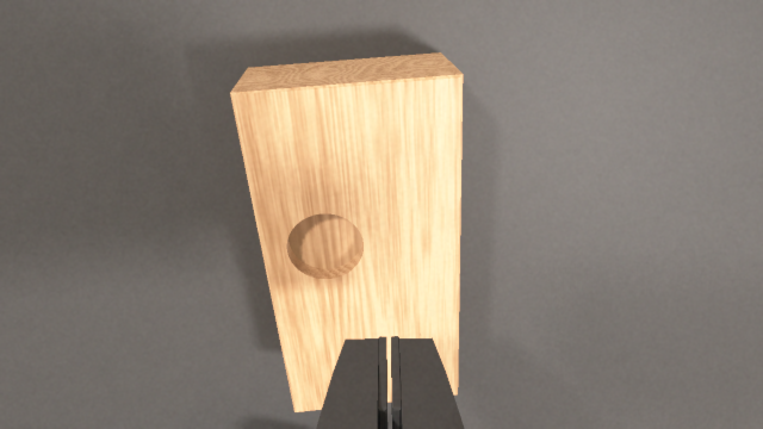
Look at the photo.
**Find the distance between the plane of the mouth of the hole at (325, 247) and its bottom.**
approx. 0.4 cm

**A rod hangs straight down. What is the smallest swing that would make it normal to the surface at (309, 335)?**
approx. 0 degrees

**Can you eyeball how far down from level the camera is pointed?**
approx. 62 degrees

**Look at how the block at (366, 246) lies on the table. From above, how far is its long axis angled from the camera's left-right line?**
approx. 87 degrees

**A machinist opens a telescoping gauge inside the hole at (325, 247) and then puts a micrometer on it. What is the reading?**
approx. 1.7 cm

